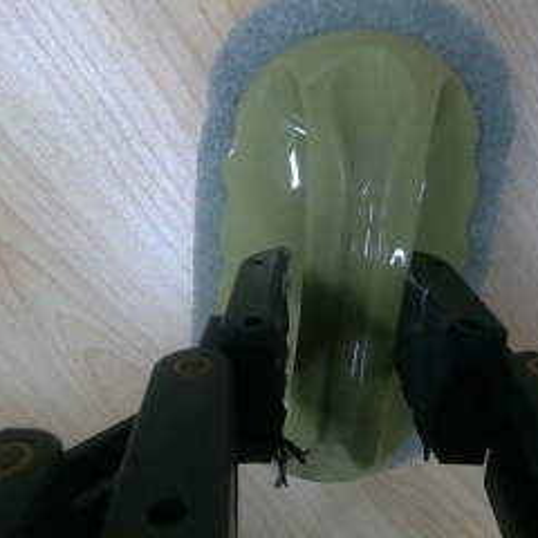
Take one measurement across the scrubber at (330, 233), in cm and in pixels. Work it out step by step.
Real size ≈ 8.9 cm
Opposite edges: (199, 213), (484, 257)
Apparent size = sqrt((484 - 199)^2 + (257 - 213)^2) = 288 px
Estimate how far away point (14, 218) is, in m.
0.15
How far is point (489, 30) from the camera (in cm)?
13.0
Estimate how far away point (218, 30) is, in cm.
13.1
